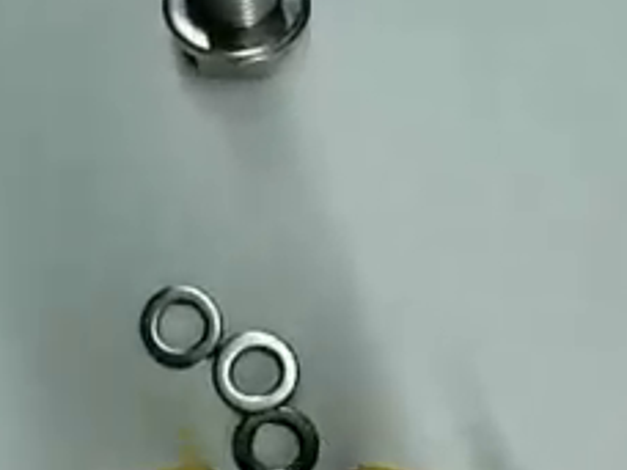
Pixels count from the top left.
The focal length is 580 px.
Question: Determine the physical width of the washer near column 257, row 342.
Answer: 0.018 m

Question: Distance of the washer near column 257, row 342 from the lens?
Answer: 0.130 m

